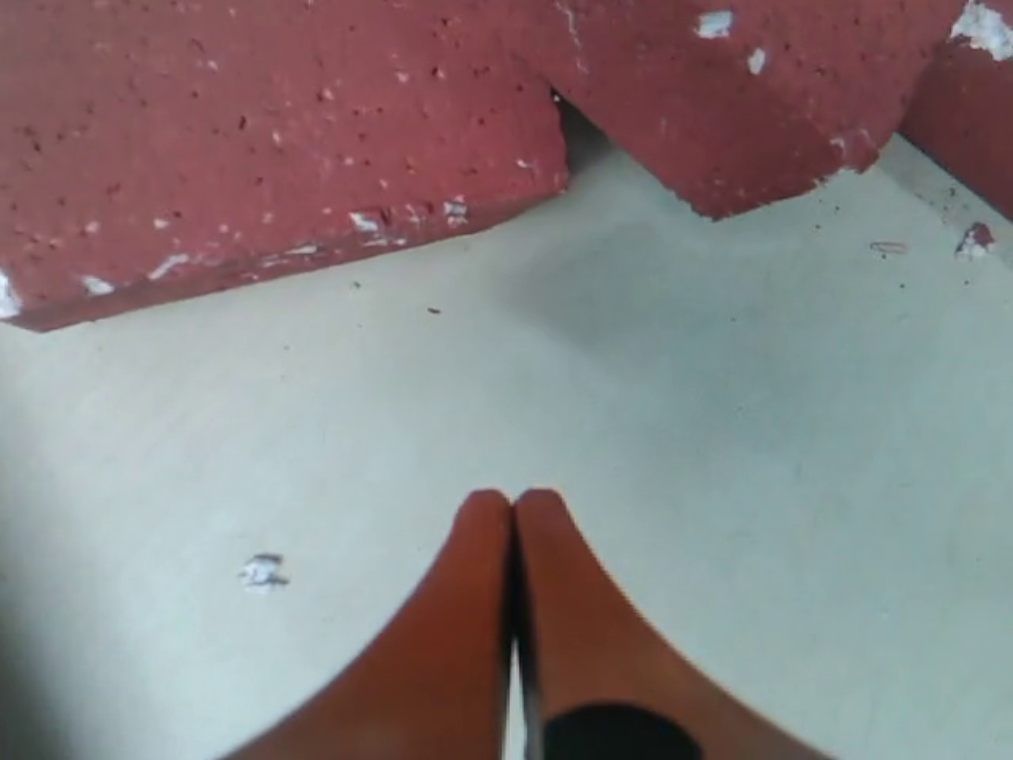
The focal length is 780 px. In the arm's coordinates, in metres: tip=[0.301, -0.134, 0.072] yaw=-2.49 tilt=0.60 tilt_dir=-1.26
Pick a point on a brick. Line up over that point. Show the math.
Brick: pixel (296, 173)
Going straight down, the gripper lands at: (437, 533)
Error right in the picture: about -0.038 m
Error up in the picture: about 0.073 m
Picture right, in the arm's axes = (cos(yaw), sin(yaw)) = (cos(-2.49), sin(-2.49)) = (-0.795, -0.606)
Picture up, in the arm's axes = (-sin(yaw), cos(yaw)) = (0.606, -0.795)
Move = error right * picture right + error up * picture up = -0.038 * (-0.795, -0.606) + 0.073 * (0.606, -0.795) = (0.074, -0.035) m
Target = tip + move = (0.301, -0.134) + (0.074, -0.035) = (0.375, -0.169) m
Distance to move = sqrt(0.074^2 + (-0.035)^2) = 0.082 m
Lined up before moving (within 0.02 m)? 0.082 >= 0.02, so no
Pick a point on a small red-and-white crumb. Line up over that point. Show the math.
Small red-and-white crumb: pixel (978, 241)
Going straight down, the gripper lands at: (437, 533)
Error right in the picture: about 0.171 m
Error up in the picture: about 0.090 m
Picture right, in the arm's axes = (cos(yaw), sin(yaw)) = (cos(-2.49), sin(-2.49)) = (-0.795, -0.606)
Picture up, in the arm's axes = (-sin(yaw), cos(yaw)) = (0.606, -0.795)
Move = error right * picture right + error up * picture up = 0.171 * (-0.795, -0.606) + 0.090 * (0.606, -0.795) = (-0.081, -0.175) m
Target = tip + move = (0.301, -0.134) + (-0.081, -0.175) = (0.220, -0.309) m
Distance to move = sqrt((-0.081)^2 + (-0.175)^2) = 0.193 m
Lined up before moving (within 0.02 m)? 0.193 >= 0.02, so no
